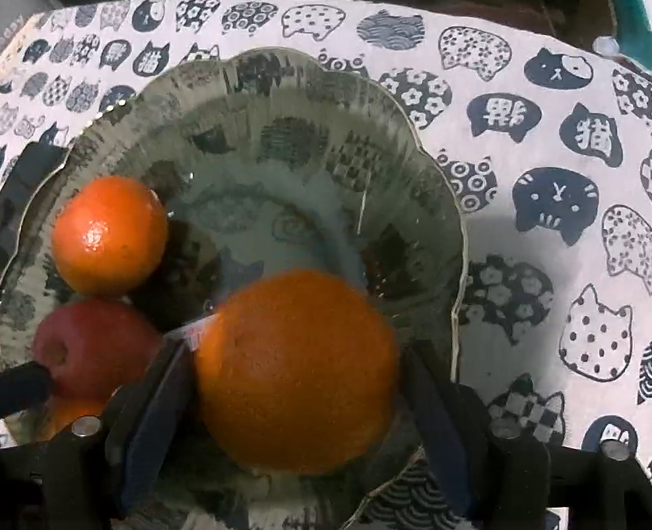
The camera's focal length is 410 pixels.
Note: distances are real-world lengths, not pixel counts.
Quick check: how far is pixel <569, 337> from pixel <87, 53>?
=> around 42.0 centimetres
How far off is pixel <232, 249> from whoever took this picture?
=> around 21.4 centimetres
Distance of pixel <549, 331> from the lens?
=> around 14.1 centimetres
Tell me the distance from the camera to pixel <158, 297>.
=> around 21.3 centimetres
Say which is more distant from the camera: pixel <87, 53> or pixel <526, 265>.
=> pixel <87, 53>
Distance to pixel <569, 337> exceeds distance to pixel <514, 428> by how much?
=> around 6.3 centimetres
